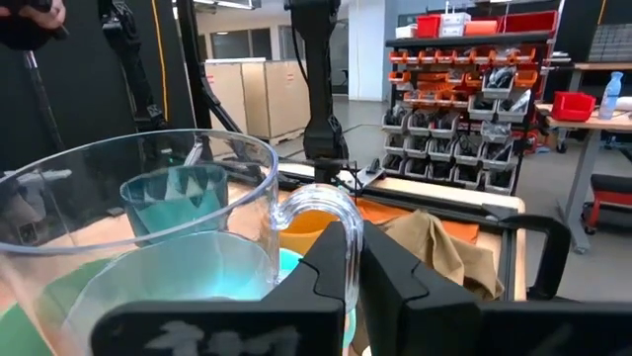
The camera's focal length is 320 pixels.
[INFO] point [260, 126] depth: 420.0cm
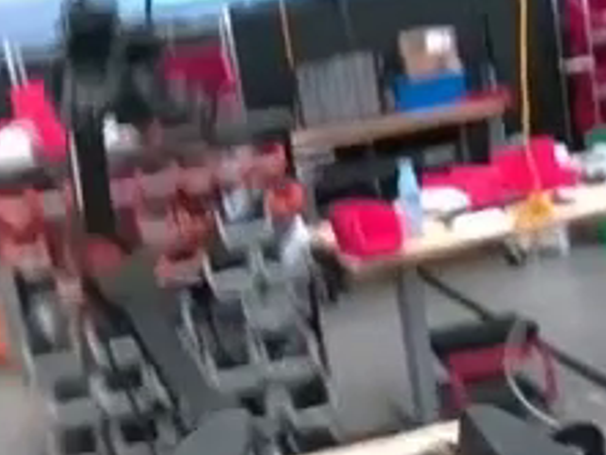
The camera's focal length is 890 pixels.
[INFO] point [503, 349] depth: 314.7cm
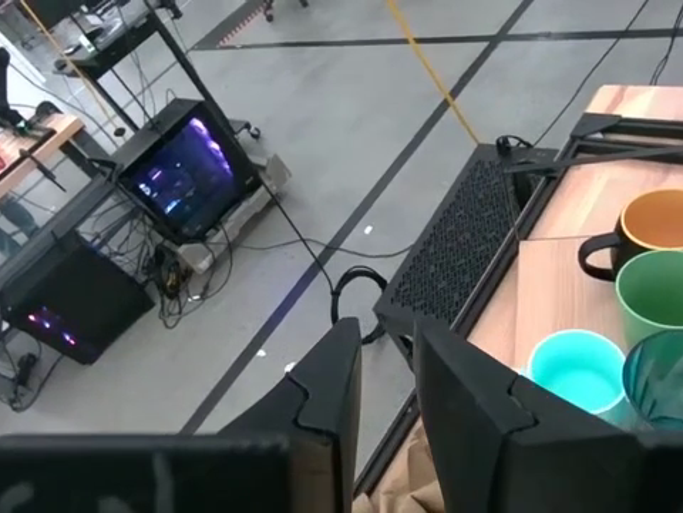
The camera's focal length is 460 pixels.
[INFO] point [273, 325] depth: 204.0cm
